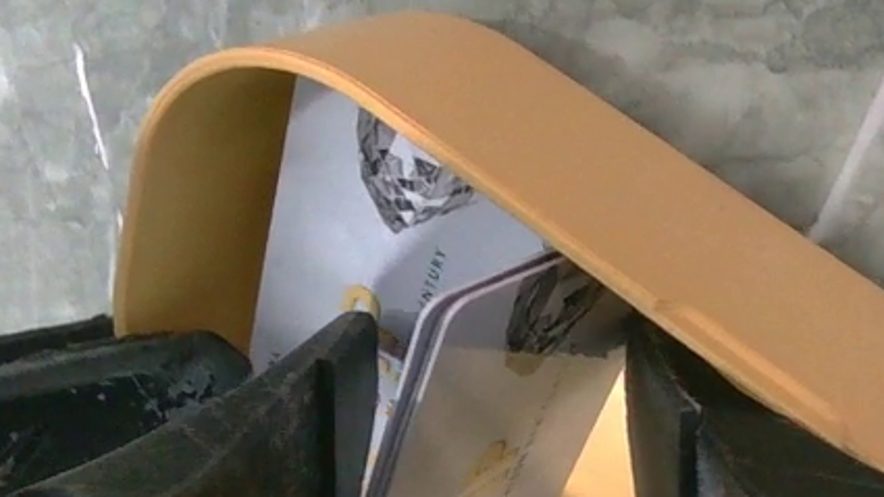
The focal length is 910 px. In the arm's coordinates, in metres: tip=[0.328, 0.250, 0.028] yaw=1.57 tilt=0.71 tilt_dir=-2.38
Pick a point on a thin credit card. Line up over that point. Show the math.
Thin credit card: at (510, 373)
Spot straight below the gripper: (563, 290)
Error right in the image ≈ 0.013 m, ignoring height (the point only appears left of the landing spot because of the viewpoint)
Error up in the image ≈ 0.006 m, ignoring height (the point only appears below the landing spot because of the viewpoint)
Image right, in the arm's axes = (cos(yaw), sin(yaw)) = (cos(1.57), sin(1.57)) = (0.001, 1.000)
Image up, in the arm's axes = (-sin(yaw), cos(yaw)) = (-1.000, 0.001)
Move = error right · image right + error up · image up = 0.013 · (0.001, 1.000) + 0.006 · (-1.000, 0.001) = (-0.006, 0.013) m
Target = tip + move = (0.328, 0.250) + (-0.006, 0.013) = (0.322, 0.263) m
Length of the move = √((-0.006)² + 0.013²) = 0.014 m
Already lined up (within 0.02 m)? 0.014 < 0.02, so yes
